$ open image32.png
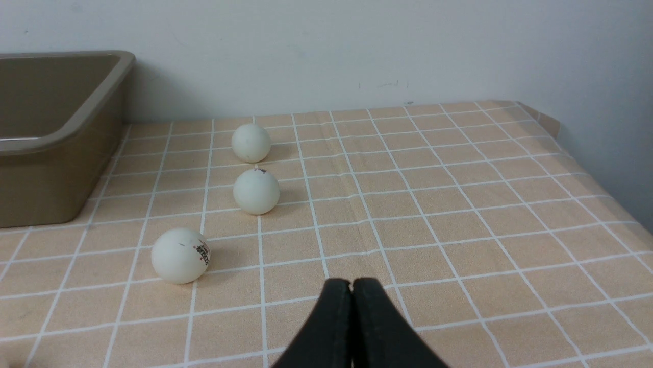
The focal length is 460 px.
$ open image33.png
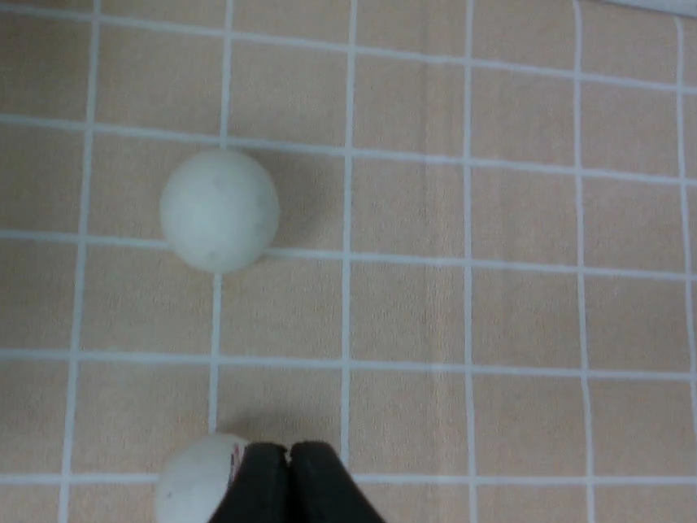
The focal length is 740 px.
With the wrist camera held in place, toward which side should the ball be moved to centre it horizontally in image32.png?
right
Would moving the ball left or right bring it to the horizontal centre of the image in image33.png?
right
